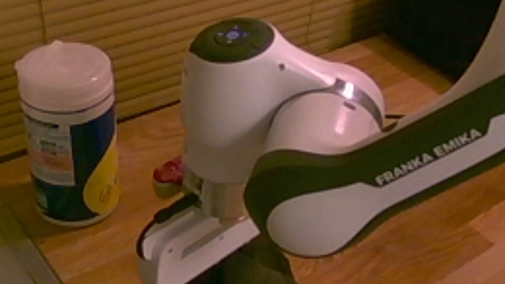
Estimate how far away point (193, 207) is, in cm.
72.3
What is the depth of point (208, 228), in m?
0.734
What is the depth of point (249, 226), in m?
0.784
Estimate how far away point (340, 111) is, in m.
0.624
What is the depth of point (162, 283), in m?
0.727
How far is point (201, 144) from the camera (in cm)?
67.3
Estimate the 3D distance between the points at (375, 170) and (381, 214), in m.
0.042
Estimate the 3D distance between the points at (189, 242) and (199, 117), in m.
0.141
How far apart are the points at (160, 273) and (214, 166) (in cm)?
12.0
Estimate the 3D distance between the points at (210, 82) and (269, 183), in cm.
10.1
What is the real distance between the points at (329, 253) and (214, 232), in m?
0.180
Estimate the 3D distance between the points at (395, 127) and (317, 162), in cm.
6.3
